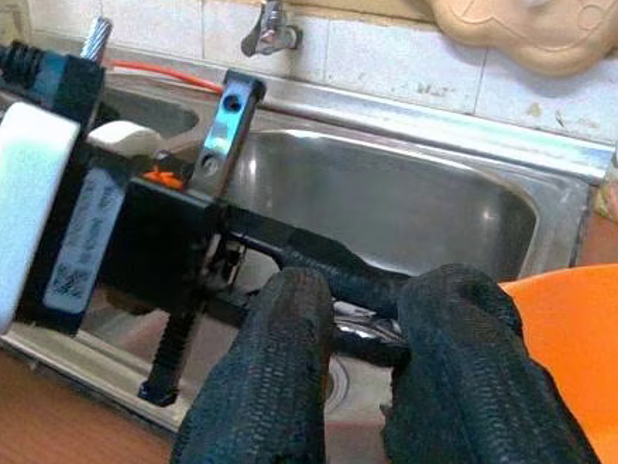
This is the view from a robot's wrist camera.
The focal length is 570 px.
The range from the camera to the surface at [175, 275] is 15.5cm.
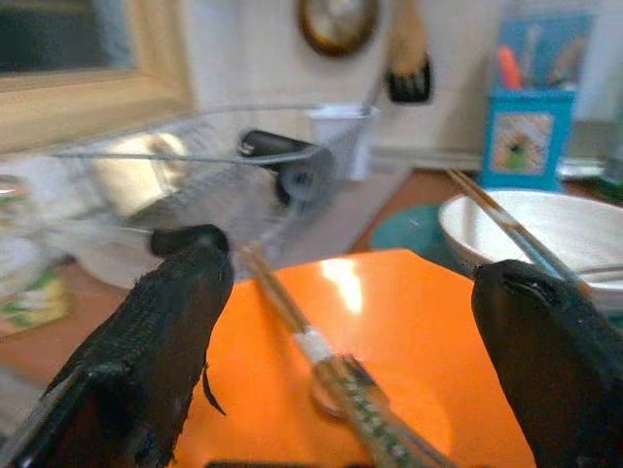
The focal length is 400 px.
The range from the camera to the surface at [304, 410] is 21.3cm.
